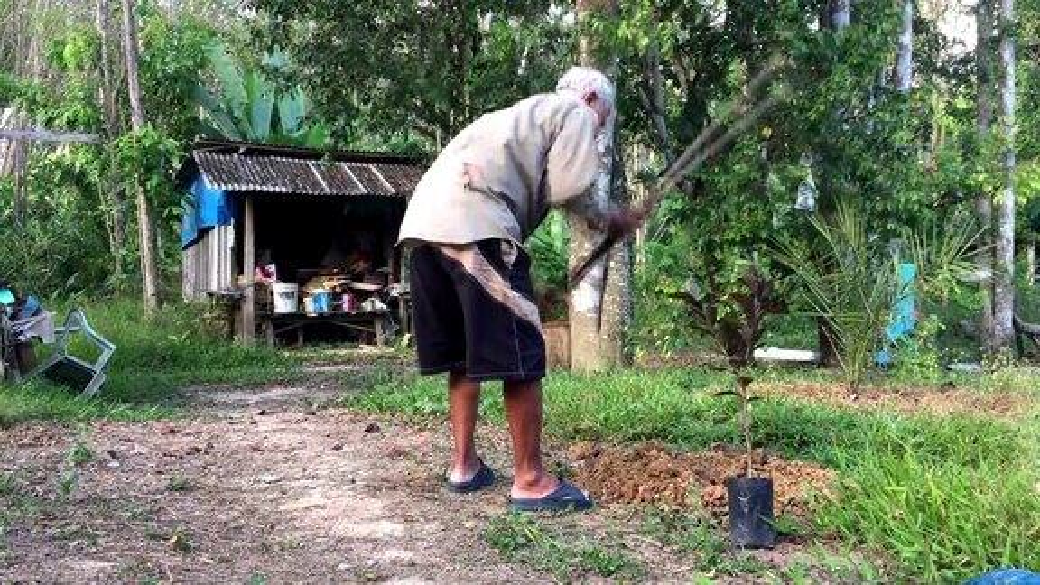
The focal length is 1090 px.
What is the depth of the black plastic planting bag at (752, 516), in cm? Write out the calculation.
Edge pixels: (745, 474), (749, 548)
Physical span: about 24.1 cm
Span in pixels = sqrt((749 - 745)^2 + (548 - 474)^2) = 74 px
Depth = focal length * physical span / span in pixels = 1090 * 24.1 / 74 = 355.0 cm
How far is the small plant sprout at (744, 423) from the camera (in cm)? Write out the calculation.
Edge pixels: (737, 366), (750, 478)
Physical span: about 40.8 cm
Span in pixels = sqrt((750 - 737)^2 + (478 - 366)^2) = 113 px
Depth = focal length * physical span / span in pixels = 1090 * 40.8 / 113 = 393.6 cm
